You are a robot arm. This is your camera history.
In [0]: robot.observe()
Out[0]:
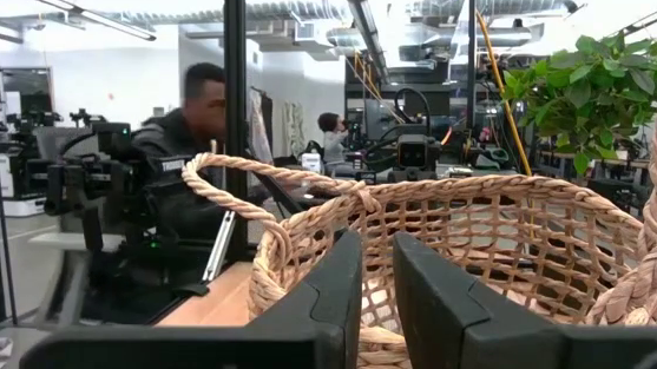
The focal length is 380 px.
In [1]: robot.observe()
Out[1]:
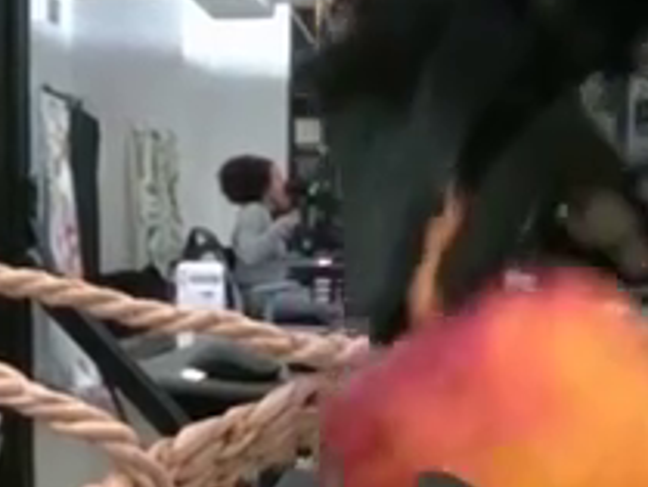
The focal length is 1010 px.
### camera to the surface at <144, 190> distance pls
5302 millimetres

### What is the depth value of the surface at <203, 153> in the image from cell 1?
5310 millimetres

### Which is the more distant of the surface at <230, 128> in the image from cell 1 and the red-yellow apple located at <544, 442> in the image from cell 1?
The surface at <230, 128> in the image from cell 1

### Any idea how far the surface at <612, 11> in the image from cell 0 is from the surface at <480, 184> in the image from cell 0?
5420 millimetres

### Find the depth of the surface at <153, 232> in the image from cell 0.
858 millimetres

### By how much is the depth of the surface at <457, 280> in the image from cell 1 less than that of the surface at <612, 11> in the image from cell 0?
4017 millimetres

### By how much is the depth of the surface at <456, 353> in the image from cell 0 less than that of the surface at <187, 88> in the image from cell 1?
5270 millimetres

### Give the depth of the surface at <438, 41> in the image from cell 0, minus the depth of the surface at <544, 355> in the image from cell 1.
4950 millimetres

